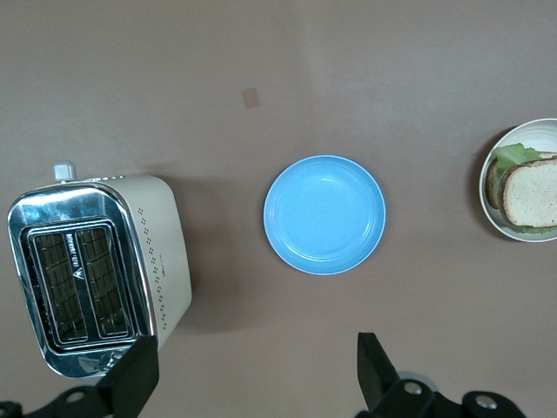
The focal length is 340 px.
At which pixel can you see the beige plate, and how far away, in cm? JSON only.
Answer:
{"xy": [513, 234], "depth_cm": 56.2}

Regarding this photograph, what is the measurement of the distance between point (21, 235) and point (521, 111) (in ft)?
2.435

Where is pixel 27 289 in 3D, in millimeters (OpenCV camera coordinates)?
(-308, 93, 405)

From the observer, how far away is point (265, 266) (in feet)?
1.938

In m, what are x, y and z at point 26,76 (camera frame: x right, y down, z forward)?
(-0.413, -0.221, 0.542)

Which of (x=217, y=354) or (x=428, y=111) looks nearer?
(x=428, y=111)

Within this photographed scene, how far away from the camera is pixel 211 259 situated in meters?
0.590

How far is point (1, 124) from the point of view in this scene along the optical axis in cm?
55.5

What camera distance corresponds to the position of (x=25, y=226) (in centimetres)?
39.5

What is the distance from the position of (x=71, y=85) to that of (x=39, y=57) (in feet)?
0.211

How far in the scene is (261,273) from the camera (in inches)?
23.35

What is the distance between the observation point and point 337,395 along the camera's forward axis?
0.632 meters

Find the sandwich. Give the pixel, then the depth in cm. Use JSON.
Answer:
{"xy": [531, 192], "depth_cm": 54.8}

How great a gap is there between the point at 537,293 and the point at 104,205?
2.325ft

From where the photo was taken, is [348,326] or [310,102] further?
[348,326]

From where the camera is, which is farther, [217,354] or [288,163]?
[217,354]

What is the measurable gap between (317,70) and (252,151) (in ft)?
0.542

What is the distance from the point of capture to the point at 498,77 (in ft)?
1.763

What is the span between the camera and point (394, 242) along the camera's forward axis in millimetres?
582
